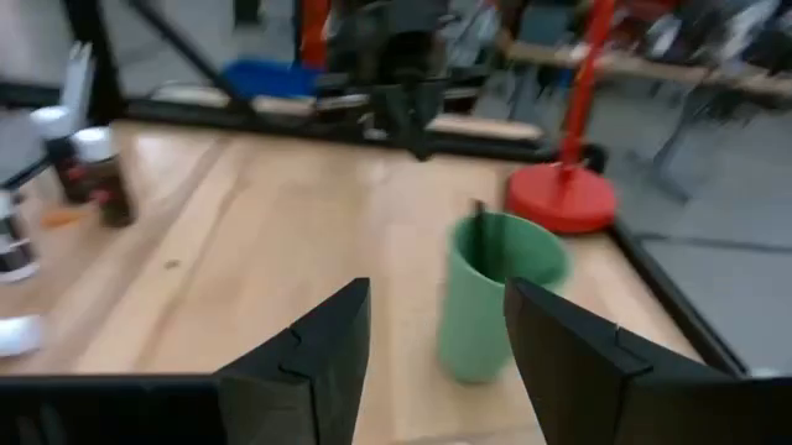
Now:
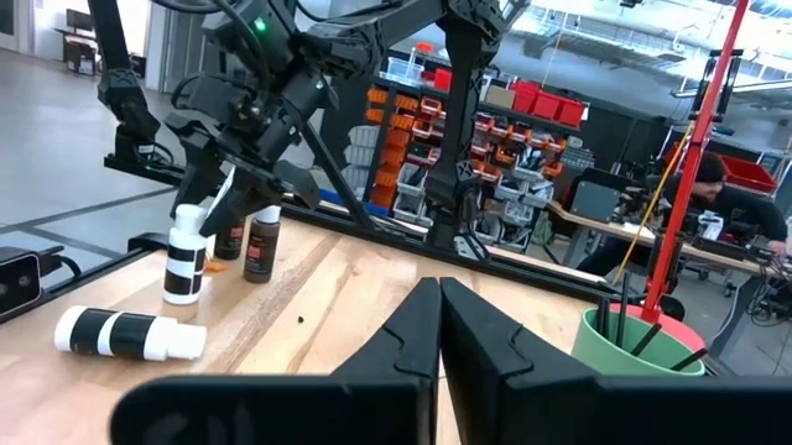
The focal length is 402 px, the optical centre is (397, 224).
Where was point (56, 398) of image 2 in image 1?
out of view
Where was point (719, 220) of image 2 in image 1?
[676, 23]
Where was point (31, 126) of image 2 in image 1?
out of view
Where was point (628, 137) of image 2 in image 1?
out of view
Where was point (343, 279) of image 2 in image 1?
[228, 198]
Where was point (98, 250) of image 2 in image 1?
hidden
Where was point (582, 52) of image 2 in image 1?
out of view
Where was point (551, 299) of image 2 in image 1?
[471, 169]
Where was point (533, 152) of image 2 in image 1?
out of view
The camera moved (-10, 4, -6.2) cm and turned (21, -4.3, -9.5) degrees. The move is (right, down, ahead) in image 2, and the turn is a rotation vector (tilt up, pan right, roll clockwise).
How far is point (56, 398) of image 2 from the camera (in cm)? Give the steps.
Same point in image 1: out of view, so can't triangulate
Depth ≈ 26.8 cm
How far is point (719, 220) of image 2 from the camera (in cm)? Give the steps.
Same point in image 1: (676, 23)
Lens distortion: small
Without the rotation = (676, 23) rotated by (-21, 4.3, 9.5) degrees = (713, 226)
Disparity in x = 713 - 719 = -6 px, too small to triangulate
Depth ≈ 223.3 cm
